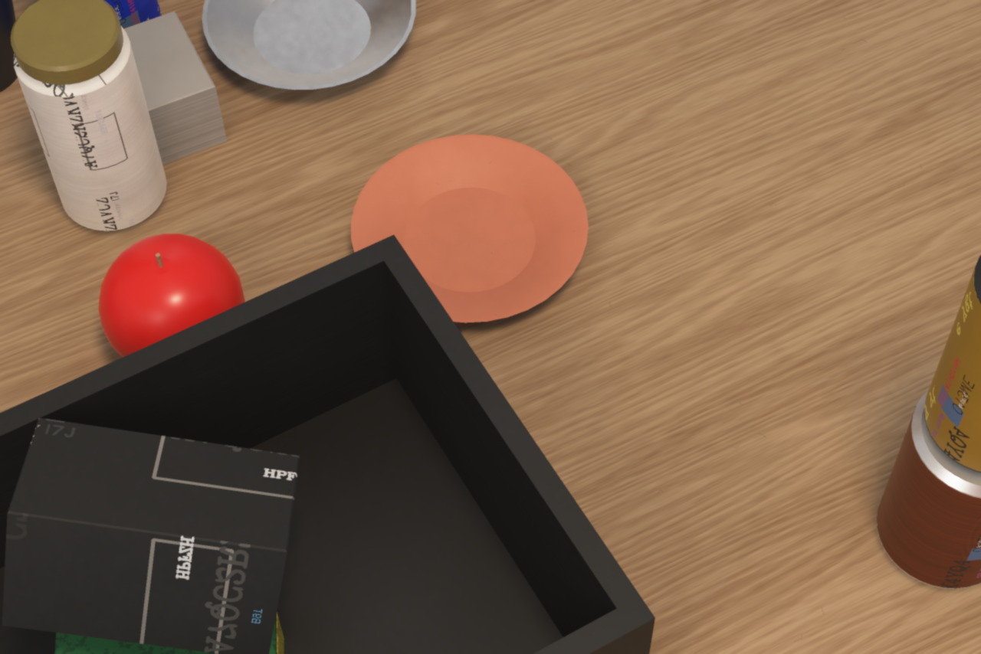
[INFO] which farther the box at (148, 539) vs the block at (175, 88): The block
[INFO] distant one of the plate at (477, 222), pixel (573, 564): The plate at (477, 222)
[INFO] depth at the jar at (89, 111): 98.0 centimetres
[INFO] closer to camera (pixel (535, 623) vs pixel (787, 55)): Pixel (535, 623)
